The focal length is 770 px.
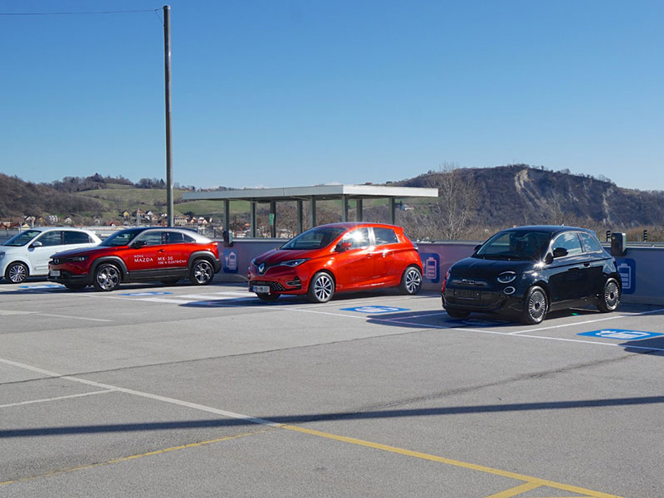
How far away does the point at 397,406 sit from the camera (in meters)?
7.09

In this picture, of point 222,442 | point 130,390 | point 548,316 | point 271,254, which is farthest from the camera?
point 271,254

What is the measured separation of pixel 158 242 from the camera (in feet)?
69.9

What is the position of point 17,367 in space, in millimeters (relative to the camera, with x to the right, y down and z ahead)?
(-3756, 1414, 9233)

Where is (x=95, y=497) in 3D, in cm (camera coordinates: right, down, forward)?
(-144, 151, 469)

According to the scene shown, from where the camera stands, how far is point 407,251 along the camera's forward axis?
18.4 metres

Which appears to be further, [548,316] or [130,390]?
[548,316]

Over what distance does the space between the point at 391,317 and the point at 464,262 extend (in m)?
1.71

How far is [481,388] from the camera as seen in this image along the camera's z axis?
25.8 feet

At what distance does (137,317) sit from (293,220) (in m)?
52.0

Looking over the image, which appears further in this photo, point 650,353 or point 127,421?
point 650,353

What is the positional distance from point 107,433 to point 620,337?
26.8 ft

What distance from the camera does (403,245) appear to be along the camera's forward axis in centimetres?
1845

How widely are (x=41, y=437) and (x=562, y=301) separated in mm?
9811

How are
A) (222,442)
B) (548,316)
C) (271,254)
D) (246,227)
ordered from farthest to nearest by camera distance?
(246,227) > (271,254) > (548,316) > (222,442)

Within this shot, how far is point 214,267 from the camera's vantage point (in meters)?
22.2

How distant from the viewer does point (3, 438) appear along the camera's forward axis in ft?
19.8

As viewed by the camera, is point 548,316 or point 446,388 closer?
point 446,388

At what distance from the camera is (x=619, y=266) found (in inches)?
661

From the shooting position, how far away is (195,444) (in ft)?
19.2

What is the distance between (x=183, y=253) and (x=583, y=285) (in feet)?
38.0

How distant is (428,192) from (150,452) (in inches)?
1645

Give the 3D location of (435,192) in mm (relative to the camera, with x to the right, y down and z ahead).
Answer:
(6335, -3485, 47022)
